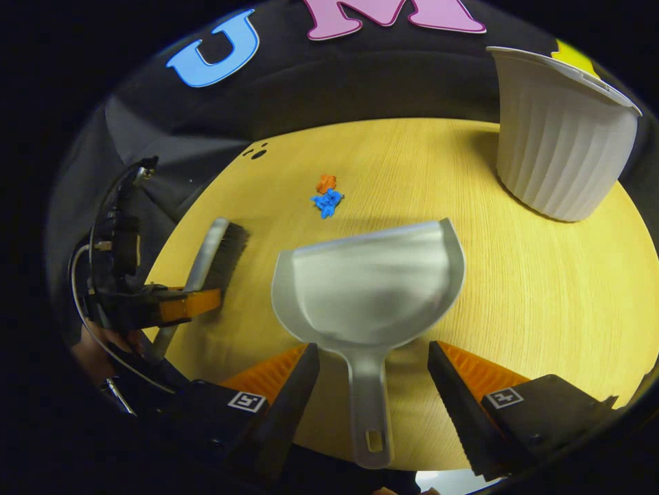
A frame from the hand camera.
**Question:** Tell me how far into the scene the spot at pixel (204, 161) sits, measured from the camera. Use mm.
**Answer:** About 675 mm

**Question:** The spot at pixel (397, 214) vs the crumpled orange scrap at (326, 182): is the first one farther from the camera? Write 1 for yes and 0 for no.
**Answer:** 0

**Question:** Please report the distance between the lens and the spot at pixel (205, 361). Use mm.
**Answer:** About 259 mm

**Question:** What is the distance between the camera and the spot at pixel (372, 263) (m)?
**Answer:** About 0.248 m

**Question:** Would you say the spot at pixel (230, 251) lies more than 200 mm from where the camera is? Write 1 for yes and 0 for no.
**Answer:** 1

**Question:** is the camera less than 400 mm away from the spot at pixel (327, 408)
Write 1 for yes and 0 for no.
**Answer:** 1

